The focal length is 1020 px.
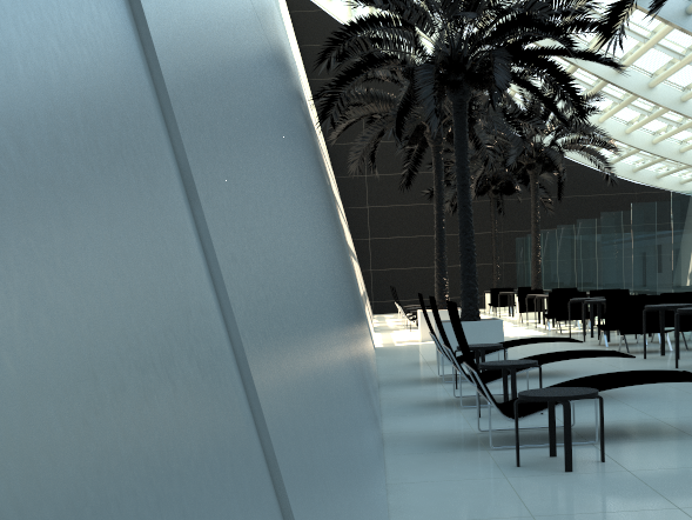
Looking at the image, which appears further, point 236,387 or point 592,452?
point 592,452

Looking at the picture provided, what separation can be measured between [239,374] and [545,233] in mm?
31457

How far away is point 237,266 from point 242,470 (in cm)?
65

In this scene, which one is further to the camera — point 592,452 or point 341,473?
point 592,452

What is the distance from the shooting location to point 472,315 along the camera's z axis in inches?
638

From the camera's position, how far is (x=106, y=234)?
1.23m

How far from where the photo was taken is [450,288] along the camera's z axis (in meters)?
40.9

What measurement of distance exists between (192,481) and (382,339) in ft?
73.1

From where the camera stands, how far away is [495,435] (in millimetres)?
8455

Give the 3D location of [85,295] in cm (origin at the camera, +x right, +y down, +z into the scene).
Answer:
(-26, 4, 106)

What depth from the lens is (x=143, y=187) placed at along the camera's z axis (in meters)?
1.54

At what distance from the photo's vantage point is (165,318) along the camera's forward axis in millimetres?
1408

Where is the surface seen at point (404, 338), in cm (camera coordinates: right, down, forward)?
(134, 180, 2347)

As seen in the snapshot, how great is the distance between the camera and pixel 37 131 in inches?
42.3

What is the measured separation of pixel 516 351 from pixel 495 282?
20128 millimetres

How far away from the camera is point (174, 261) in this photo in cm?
161

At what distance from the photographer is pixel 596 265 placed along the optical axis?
2694 cm

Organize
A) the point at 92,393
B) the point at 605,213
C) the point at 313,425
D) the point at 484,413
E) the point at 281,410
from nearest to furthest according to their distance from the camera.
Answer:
the point at 92,393, the point at 281,410, the point at 313,425, the point at 484,413, the point at 605,213

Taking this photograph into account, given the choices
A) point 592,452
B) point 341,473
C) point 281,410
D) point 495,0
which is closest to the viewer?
point 281,410

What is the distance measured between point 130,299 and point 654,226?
2112 centimetres

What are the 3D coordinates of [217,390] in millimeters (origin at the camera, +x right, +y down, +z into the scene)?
(-206, 209, 1641)

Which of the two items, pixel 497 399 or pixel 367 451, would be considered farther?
pixel 497 399

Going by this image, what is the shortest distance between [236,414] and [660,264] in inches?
801
